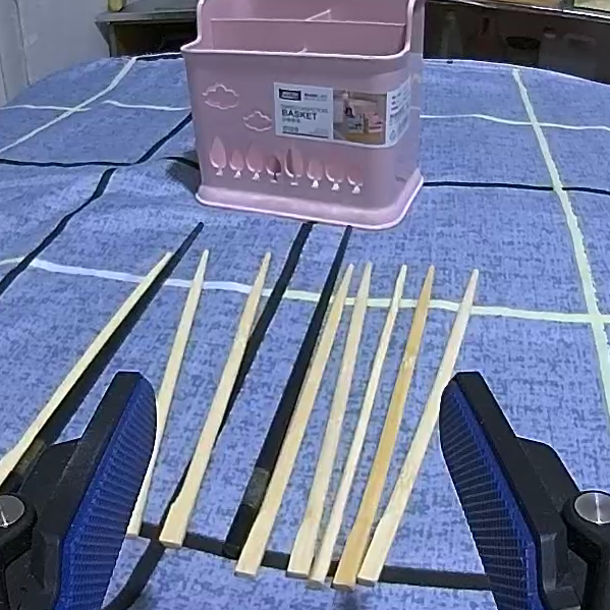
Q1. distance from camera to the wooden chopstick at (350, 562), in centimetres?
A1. About 18.6 cm

